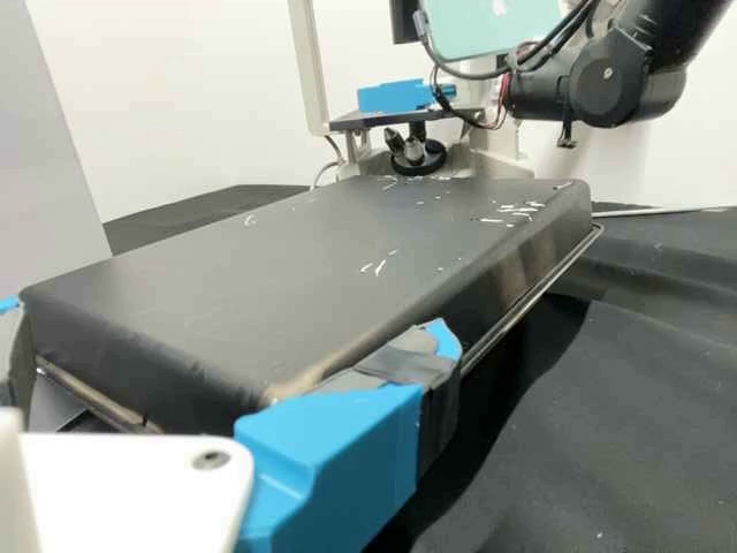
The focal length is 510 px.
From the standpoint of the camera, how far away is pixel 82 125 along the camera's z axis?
84.0 centimetres

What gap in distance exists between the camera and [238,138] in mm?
1002

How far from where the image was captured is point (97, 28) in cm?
83.6

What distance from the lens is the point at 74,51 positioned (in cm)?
81.7

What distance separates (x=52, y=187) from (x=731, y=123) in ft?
2.25

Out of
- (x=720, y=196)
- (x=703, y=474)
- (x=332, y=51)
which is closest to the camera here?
(x=703, y=474)

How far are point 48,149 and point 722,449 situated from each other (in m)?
0.42

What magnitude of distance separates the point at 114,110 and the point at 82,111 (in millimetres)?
50

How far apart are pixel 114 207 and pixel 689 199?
86.5cm

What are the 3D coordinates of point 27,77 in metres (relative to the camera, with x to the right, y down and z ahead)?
(-0.215, -0.128, 0.333)

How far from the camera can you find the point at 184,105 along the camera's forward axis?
0.95 meters

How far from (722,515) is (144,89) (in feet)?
3.17

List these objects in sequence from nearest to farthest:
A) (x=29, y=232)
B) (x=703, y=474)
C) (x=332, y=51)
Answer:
1. (x=703, y=474)
2. (x=29, y=232)
3. (x=332, y=51)

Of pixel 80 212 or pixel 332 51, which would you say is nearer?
pixel 80 212

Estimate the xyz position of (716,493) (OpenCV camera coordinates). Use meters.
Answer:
(0.151, 0.093, 0.225)

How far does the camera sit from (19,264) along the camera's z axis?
1.094ft

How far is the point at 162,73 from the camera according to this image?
3.018ft

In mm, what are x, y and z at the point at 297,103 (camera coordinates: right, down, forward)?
(-123, -316, 931)

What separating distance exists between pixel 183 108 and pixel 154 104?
0.174 ft

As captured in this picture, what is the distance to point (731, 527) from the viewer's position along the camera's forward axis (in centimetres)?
20.8

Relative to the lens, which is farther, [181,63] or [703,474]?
[181,63]

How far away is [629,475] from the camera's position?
24.0cm

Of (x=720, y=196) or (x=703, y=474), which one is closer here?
(x=703, y=474)
